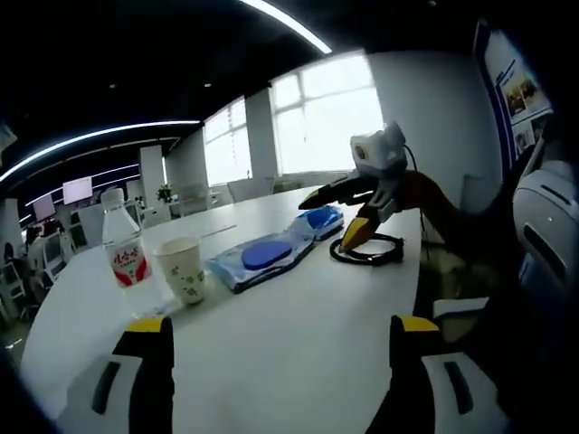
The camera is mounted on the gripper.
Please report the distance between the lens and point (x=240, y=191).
~67.8 in
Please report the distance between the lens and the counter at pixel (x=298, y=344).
~6.6 in
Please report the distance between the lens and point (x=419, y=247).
~12.8 in
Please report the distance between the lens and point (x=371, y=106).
~74.1 in
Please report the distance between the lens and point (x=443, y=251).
~65.7 in
